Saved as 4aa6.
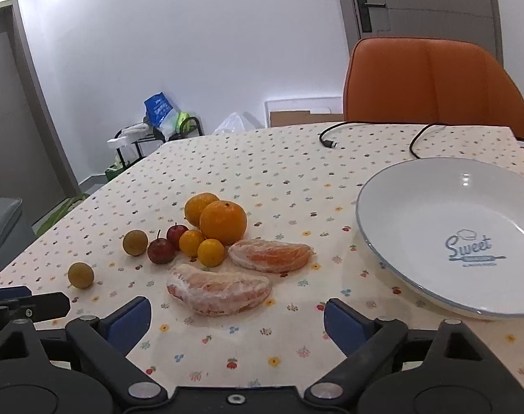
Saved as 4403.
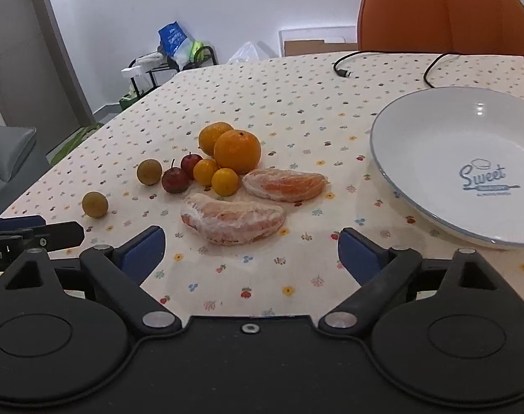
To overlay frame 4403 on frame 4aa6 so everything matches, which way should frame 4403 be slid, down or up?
down
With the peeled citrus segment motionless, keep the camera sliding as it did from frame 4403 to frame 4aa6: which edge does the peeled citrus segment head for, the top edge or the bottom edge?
the bottom edge
